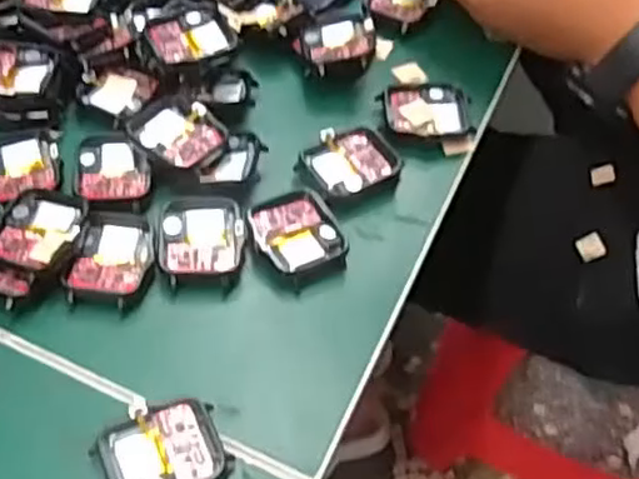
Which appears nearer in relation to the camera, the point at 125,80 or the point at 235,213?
the point at 235,213

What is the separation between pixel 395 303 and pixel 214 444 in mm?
105

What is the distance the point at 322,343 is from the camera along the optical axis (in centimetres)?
33.9

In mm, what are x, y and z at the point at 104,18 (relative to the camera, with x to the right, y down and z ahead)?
(-114, -117, 416)

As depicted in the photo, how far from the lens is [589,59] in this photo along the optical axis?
0.435m

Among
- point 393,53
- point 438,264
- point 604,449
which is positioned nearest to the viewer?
point 393,53

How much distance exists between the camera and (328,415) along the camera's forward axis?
31.5 cm

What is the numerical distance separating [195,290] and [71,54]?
0.485 ft

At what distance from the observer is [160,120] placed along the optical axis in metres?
0.385

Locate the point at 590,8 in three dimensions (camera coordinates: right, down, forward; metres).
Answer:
(0.136, -0.117, 0.423)

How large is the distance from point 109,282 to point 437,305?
44.5cm

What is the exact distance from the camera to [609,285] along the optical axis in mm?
591

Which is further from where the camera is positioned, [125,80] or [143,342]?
[125,80]

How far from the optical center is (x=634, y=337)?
596 millimetres

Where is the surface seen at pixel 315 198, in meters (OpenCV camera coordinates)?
(-0.003, -0.019, 0.368)

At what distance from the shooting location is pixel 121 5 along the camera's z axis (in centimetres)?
43.8

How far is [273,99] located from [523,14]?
0.138 m

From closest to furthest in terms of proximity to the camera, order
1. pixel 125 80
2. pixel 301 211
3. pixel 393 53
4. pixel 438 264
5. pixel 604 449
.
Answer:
pixel 301 211 → pixel 125 80 → pixel 393 53 → pixel 438 264 → pixel 604 449

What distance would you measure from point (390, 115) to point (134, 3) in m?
0.160

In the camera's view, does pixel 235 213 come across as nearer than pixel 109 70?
Yes

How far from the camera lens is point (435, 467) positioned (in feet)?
3.542

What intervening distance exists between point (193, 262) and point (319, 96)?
133 mm

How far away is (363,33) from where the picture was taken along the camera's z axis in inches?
16.92
